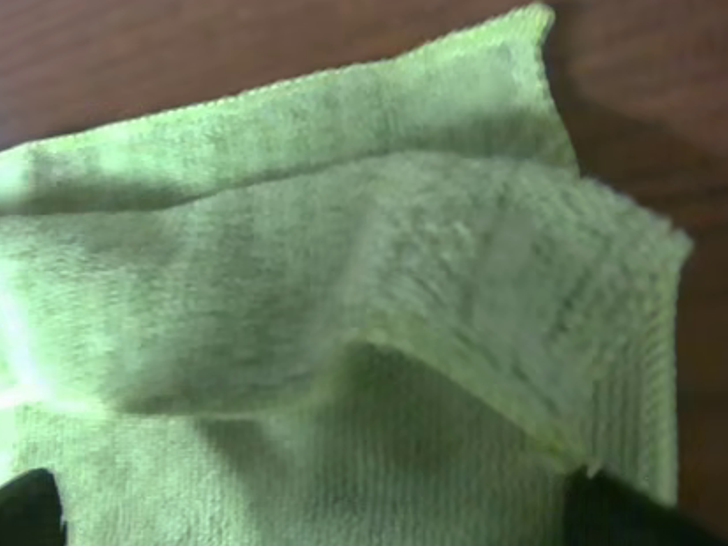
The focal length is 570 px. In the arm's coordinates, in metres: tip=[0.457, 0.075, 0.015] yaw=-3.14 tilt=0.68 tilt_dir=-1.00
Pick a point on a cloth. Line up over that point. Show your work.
Cloth: at (284, 305)
Where the gripper would land: (338, 495)
Error right in the image ≈ -0.009 m
Error up in the image ≈ 0.036 m
Image right, in the arm's axes = (cos(yaw), sin(yaw)) = (cos(-3.14), sin(-3.14)) = (-1.000, -0.002)
Image up, in the arm's axes = (-sin(yaw), cos(yaw)) = (0.002, -1.000)
Move = error right × image right + error up × image up = -0.009 × (-1.000, -0.002) + 0.036 × (0.002, -1.000) = (0.009, -0.036) m
New position = tip + move = (0.457, 0.075) + (0.009, -0.036) = (0.466, 0.039) m
Length of the move = √(0.009² + (-0.036)²) = 0.037 m
Lined up before moving (within 0.02 m)? 0.037 ≥ 0.02, so no
